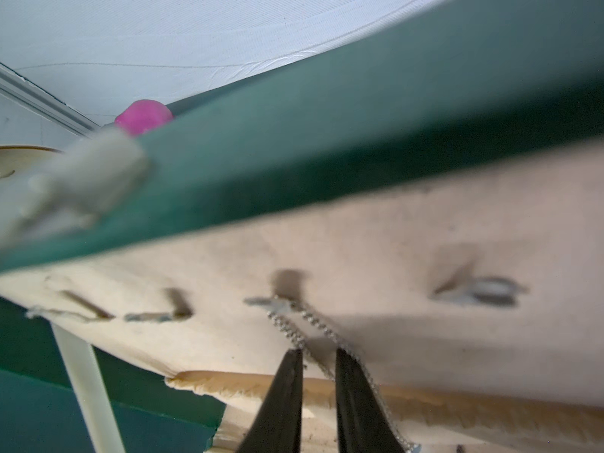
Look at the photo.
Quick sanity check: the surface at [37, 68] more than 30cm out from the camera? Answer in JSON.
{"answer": true}
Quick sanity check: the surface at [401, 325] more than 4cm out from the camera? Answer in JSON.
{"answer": true}
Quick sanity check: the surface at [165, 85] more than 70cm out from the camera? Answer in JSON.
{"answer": false}
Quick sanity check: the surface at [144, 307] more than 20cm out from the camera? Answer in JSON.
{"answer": false}
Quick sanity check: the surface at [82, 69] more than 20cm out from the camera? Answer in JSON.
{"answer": true}
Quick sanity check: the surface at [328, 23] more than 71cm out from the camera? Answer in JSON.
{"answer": false}
